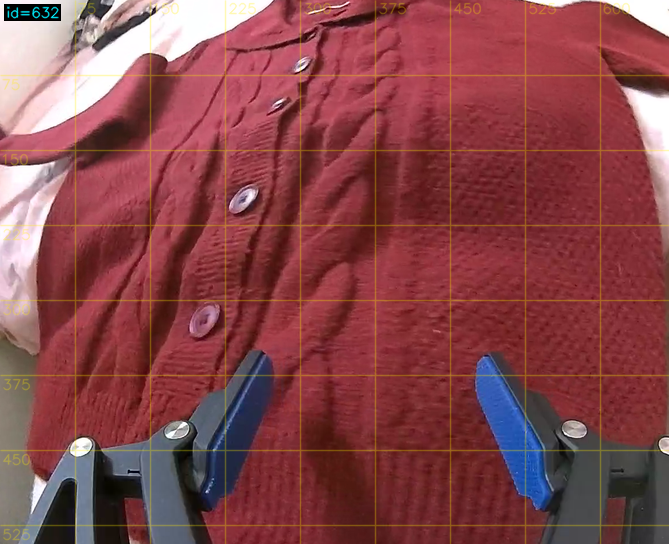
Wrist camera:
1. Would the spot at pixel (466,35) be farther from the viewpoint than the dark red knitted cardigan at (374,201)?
yep
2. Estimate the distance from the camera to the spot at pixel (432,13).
I'd say 29.7 centimetres.
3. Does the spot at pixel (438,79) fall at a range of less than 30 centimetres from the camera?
yep
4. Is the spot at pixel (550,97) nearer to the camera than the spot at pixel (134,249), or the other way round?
Closer: the spot at pixel (550,97)
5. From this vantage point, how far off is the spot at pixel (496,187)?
Around 18.2 centimetres.
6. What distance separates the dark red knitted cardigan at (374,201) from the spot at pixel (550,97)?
They're about 15.0 centimetres apart.
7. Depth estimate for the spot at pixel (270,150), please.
That's 22.5 centimetres.
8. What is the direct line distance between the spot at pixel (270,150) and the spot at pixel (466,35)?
That's roughly 21.6 centimetres.
